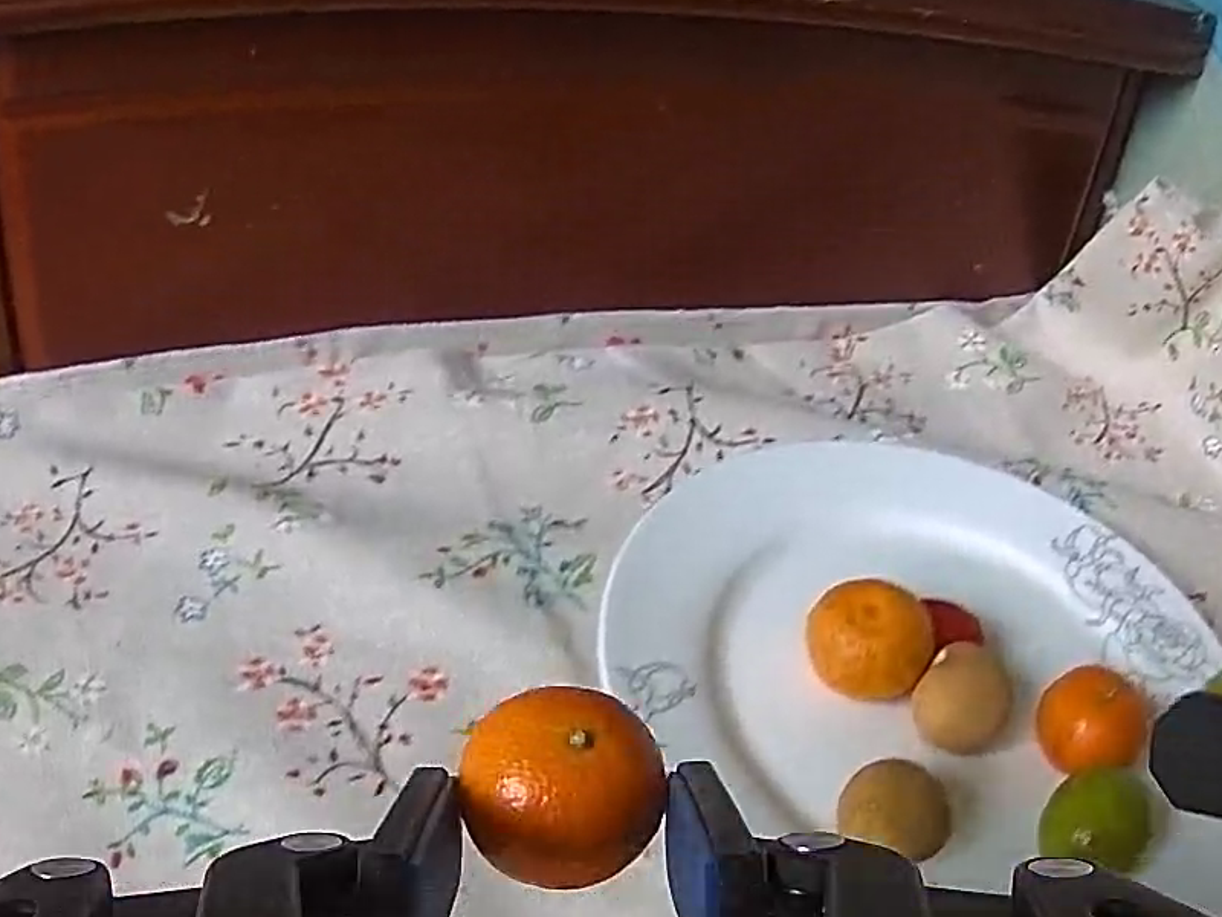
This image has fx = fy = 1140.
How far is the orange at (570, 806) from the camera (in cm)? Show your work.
True size ≈ 2.6 cm
Edge pixels: (516, 697), (606, 877)
Apparent size = √((606 − 516)² + (877 − 697)²) = 201 px
Depth = focal length × true size / apparent size = 1140 × 2.6 / 201 = 14.7 cm
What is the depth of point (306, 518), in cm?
33.0
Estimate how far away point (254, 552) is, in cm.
32.1
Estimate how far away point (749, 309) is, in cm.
43.3
